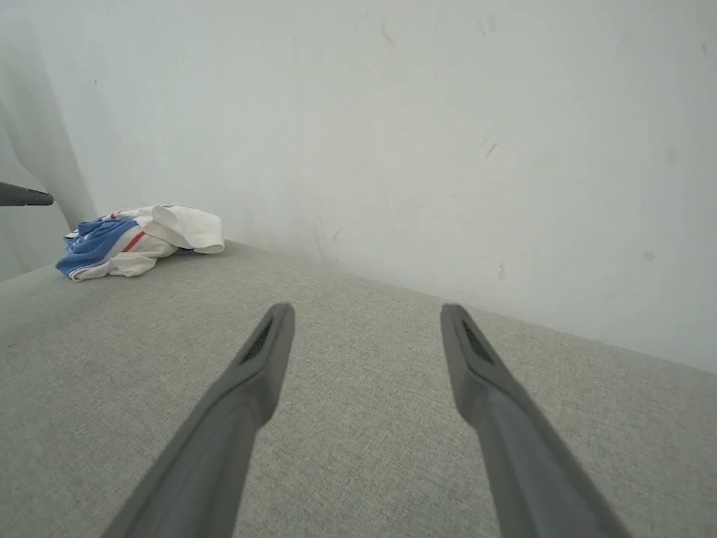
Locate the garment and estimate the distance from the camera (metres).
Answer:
(133,242), 0.389 metres

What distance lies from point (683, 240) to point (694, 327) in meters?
0.087

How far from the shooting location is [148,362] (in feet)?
0.812

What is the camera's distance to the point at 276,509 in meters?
0.156

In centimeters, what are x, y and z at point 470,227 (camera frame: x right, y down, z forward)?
(12.4, -4.6, 40.6)

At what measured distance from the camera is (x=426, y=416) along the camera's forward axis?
0.664 ft

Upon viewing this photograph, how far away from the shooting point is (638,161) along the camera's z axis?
29.4cm

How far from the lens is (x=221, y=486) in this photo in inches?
2.52

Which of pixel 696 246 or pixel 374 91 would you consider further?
pixel 374 91

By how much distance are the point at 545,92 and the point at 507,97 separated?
0.033m

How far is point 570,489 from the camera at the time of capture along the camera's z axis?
5.4cm

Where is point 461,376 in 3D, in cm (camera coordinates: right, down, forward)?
(2.4, 2.5, 8.5)

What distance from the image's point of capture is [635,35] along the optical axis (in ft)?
0.862

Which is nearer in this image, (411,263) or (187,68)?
(411,263)

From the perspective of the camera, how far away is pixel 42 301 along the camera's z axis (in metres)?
0.344

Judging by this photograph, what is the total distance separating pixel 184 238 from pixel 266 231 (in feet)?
0.647

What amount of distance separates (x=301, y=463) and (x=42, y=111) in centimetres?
117.8

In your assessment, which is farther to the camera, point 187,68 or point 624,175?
point 187,68

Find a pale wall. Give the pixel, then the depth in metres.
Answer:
(492, 150), 0.358 metres
